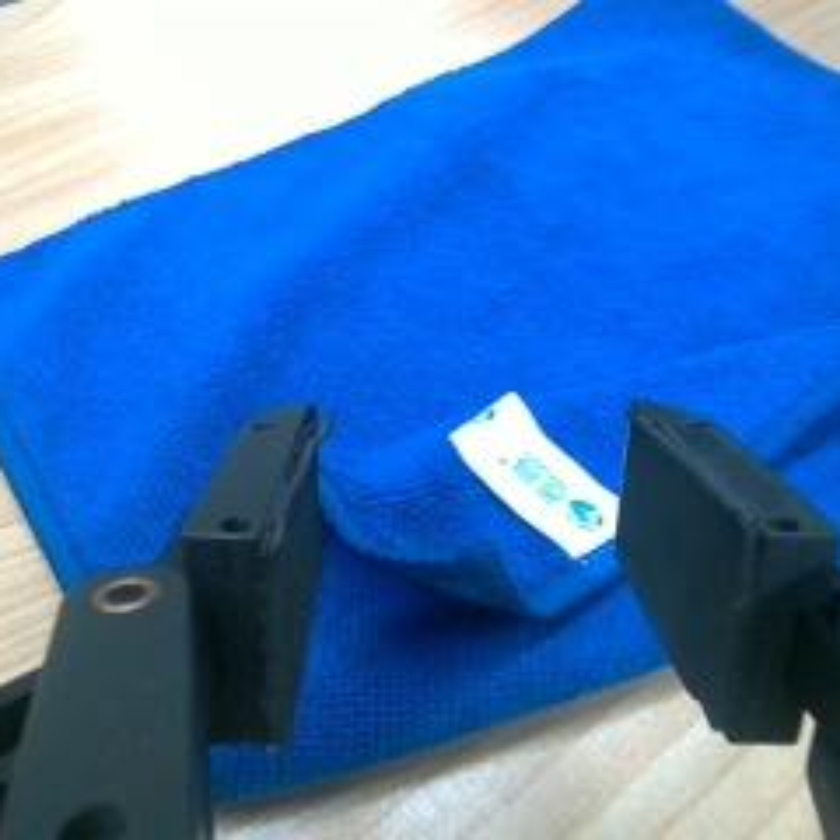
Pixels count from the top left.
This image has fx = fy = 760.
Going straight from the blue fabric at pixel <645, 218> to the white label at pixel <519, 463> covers 98 millimeters.
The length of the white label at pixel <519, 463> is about 40 millimeters.
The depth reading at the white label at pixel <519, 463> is 169 millimeters.
